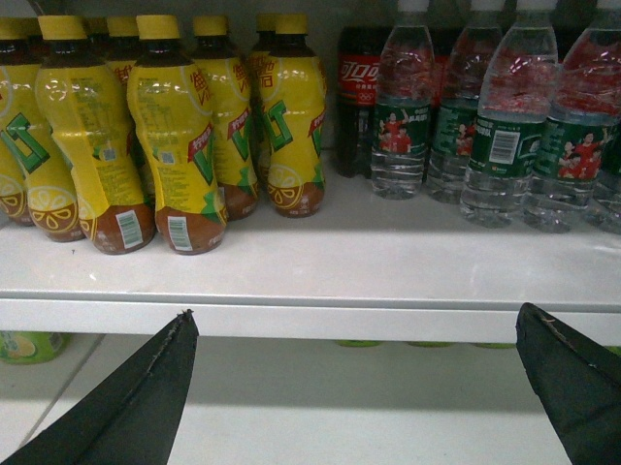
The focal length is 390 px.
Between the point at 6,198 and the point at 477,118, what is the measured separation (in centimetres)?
49.5

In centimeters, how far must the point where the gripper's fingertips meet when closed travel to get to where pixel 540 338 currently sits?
4.4

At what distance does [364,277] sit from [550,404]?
260 millimetres

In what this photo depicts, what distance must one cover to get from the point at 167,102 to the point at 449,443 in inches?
19.13

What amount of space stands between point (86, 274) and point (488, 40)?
44.7cm

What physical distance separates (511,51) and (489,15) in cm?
6.1

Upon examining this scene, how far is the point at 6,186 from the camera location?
0.401 meters

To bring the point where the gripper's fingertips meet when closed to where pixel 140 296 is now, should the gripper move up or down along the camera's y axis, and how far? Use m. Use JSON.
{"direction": "down", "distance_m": 0.025}

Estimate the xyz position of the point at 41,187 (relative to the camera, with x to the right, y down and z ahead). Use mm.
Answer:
(-262, -50, 365)

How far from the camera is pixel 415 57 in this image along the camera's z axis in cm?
40.9

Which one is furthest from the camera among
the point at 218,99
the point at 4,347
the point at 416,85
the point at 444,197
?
the point at 4,347

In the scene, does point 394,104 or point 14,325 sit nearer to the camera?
point 14,325

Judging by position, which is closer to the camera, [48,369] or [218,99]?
[218,99]

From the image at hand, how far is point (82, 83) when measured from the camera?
30.0cm

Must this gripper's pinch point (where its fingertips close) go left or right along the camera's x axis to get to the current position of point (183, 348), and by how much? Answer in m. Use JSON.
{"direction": "left", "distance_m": 0.040}

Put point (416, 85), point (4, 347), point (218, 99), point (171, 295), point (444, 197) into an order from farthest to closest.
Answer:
point (4, 347), point (444, 197), point (416, 85), point (218, 99), point (171, 295)

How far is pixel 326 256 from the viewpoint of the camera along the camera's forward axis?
37.9 centimetres

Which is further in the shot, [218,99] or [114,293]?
[218,99]

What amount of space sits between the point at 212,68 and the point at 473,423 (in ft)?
1.688

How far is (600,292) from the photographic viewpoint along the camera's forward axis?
0.332 metres

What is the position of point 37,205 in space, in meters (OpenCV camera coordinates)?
(-0.273, -0.034, 0.374)

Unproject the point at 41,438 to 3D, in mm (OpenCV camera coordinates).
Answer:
(-44, 31, 61)

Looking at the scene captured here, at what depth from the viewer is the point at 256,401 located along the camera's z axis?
52.8 cm

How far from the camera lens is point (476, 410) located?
51.5 centimetres

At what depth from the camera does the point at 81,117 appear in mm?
308

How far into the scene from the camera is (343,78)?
483 millimetres

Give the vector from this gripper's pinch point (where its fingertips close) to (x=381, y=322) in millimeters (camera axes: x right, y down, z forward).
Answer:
(43, 45, 221)
